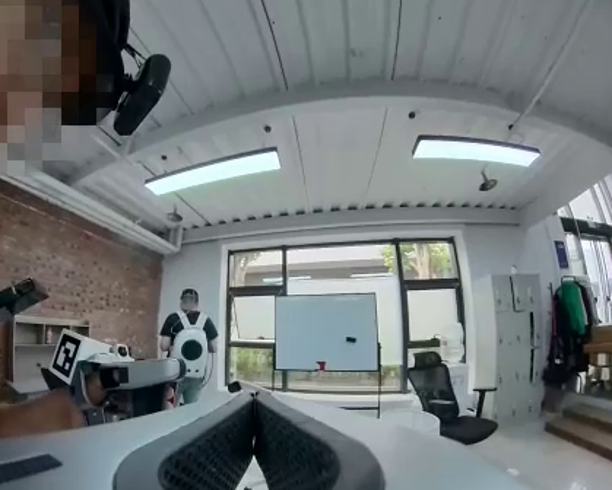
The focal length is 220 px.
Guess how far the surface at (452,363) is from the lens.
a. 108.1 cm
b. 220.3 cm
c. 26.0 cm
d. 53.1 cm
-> b
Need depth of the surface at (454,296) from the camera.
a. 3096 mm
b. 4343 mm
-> a
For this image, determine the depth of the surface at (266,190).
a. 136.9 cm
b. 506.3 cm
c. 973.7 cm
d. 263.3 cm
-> d
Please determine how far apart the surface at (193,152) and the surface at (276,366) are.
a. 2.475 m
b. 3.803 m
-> a
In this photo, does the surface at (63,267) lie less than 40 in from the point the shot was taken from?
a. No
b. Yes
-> a
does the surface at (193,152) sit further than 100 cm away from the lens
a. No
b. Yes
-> b
